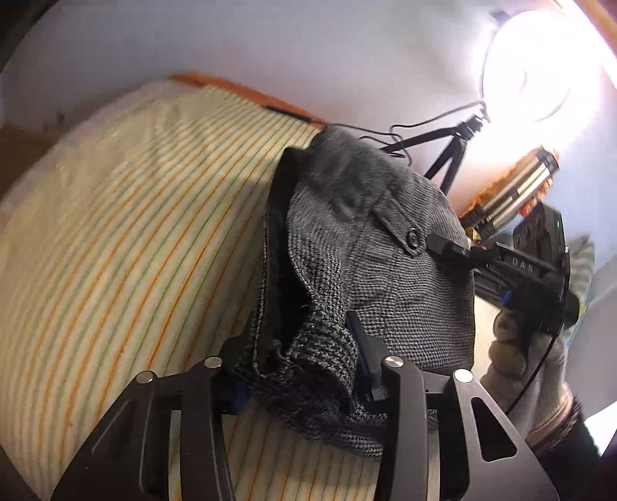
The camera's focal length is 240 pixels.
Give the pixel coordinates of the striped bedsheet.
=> x=116, y=231
